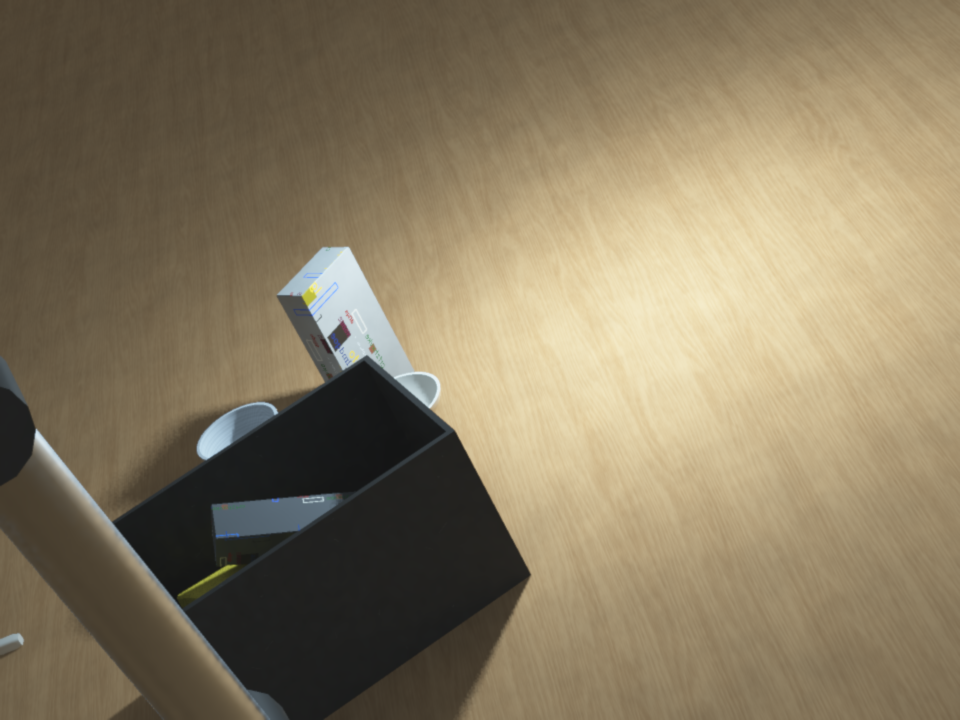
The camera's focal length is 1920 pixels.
1. Farther one, the box @ (340, 316) or the point at (319, 663)?
The box @ (340, 316).
2. What distance is the point at (8, 93) from the camera at?
3.50 m.
3. How far into the scene is the point at (134, 638), counting from the camera?
1.28 m.
